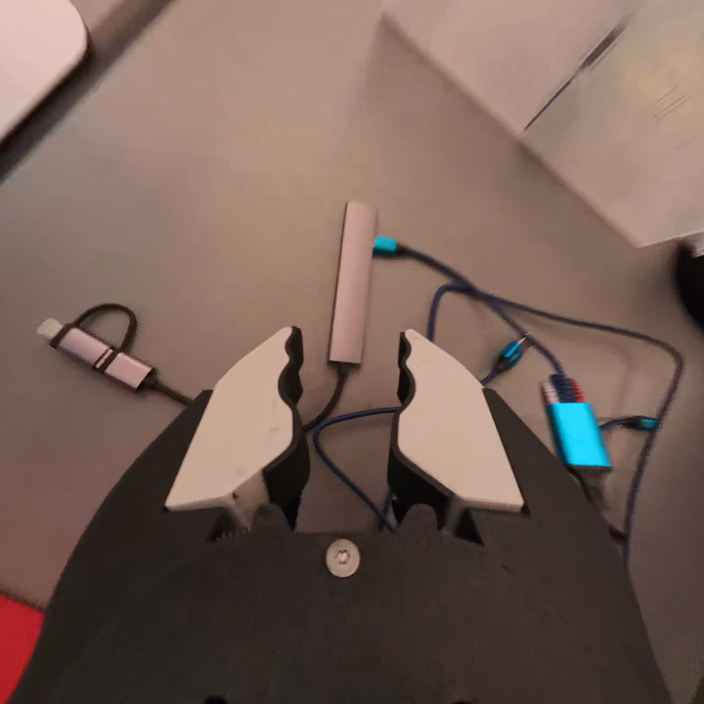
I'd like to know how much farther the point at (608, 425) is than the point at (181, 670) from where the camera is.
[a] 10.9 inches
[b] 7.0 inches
b
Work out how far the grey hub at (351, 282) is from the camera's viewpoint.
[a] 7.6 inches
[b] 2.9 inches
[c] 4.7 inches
a
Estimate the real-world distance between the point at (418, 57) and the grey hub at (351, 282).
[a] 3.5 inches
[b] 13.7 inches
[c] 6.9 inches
c
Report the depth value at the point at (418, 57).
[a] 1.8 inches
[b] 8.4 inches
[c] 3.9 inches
b
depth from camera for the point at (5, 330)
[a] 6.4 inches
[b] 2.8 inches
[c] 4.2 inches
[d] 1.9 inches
a
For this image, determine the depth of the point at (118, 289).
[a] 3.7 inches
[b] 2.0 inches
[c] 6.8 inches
c
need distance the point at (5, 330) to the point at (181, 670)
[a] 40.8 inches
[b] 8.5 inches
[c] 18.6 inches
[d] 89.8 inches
b
